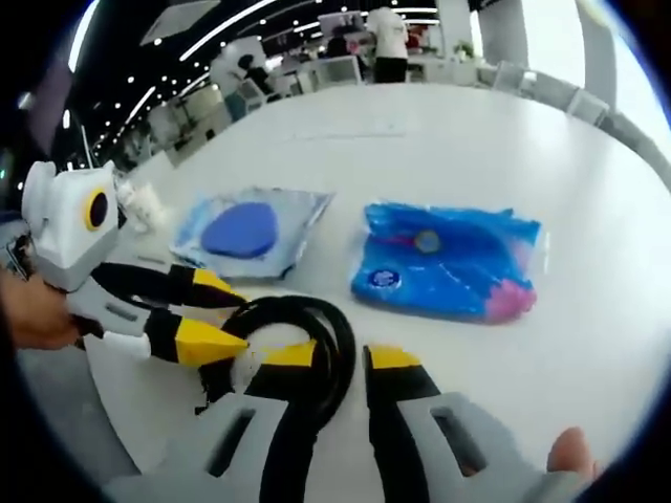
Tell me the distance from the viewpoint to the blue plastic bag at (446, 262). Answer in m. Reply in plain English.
The distance between the lens and the blue plastic bag at (446, 262) is 0.15 meters.
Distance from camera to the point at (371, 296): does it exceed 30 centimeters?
No.
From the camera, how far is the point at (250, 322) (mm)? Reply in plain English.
Relative to the camera, the point at (250, 322) sits at a depth of 153 millimeters.
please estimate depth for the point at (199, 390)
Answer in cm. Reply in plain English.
The point at (199, 390) is at a depth of 12 centimeters.
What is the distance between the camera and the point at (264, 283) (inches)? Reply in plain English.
From where the picture was taken, the point at (264, 283) is about 7 inches away.
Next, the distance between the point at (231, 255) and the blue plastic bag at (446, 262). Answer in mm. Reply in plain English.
The segment joining the point at (231, 255) and the blue plastic bag at (446, 262) has a length of 196 millimeters.
